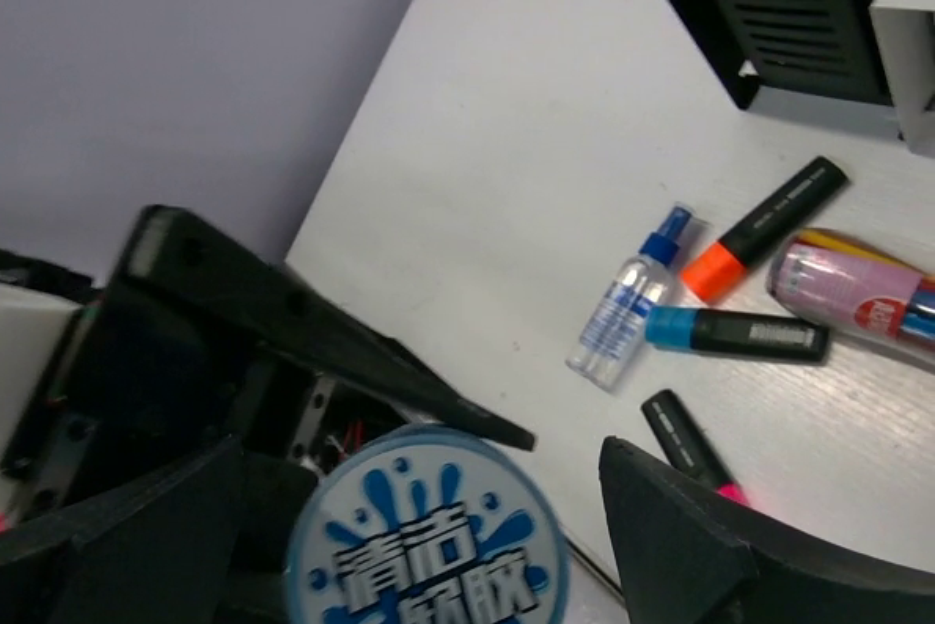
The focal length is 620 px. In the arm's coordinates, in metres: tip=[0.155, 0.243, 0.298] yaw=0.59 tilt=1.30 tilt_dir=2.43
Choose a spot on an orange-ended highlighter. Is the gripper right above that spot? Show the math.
Orange-ended highlighter: at (751, 239)
Spot straight below the gripper: (782, 524)
Gap right in the image ≈ 0.014 m (as if seen from straight overhead; perspective puts the point's pixel left of the landing spot)
Gap up in the image ≈ 0.166 m
Image right, in the arm's axes = (cos(yaw), sin(yaw)) = (cos(0.59), sin(0.59)) = (0.831, 0.556)
Image up, in the arm's axes = (-sin(yaw), cos(yaw)) = (-0.556, 0.831)
Move = gap right * image right + gap up * image up = 0.014 * (0.831, 0.556) + 0.166 * (-0.556, 0.831) = (-0.081, 0.146) m
Goal = tip + move = (0.155, 0.243) + (-0.081, 0.146) = (0.074, 0.389) m
Length of the move = sqrt((-0.081)^2 + 0.146^2) = 0.167 m
Lined up (within 0.02 m)? 0.167 >= 0.02, so no
